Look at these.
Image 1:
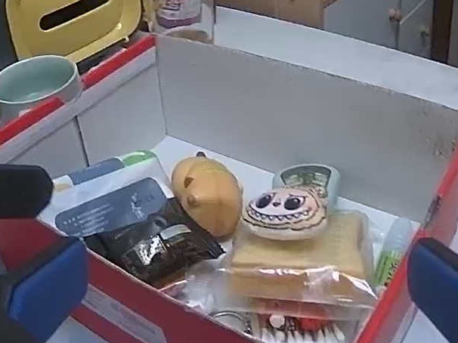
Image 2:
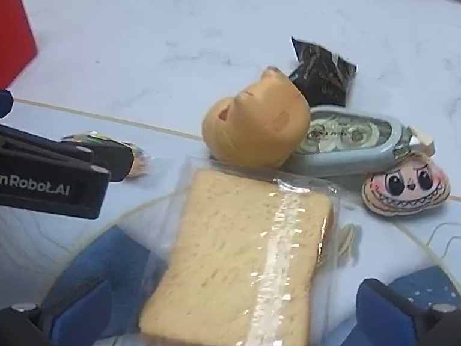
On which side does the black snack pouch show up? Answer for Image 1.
left
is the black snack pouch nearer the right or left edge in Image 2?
right
